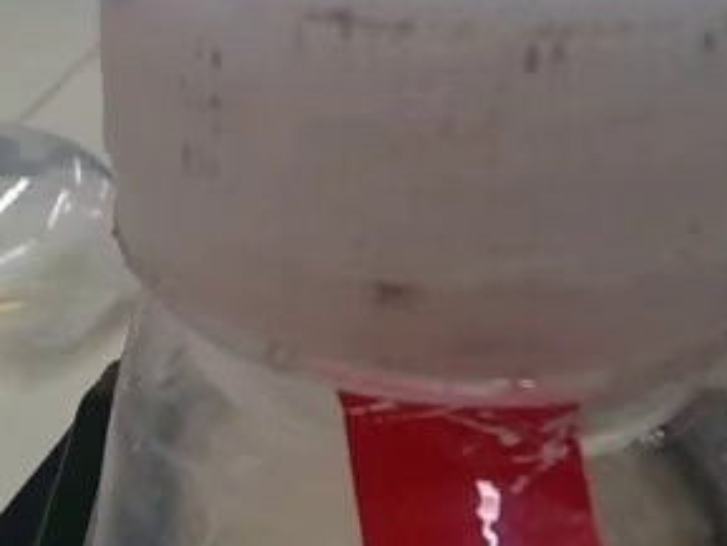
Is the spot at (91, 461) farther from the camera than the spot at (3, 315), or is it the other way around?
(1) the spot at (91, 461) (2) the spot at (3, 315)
2
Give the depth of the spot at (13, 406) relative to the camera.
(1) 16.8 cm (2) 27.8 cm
2
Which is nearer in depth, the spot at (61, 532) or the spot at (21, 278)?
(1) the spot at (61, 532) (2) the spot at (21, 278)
1
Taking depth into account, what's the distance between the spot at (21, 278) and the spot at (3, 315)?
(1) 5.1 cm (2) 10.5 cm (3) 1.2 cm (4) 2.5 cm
3
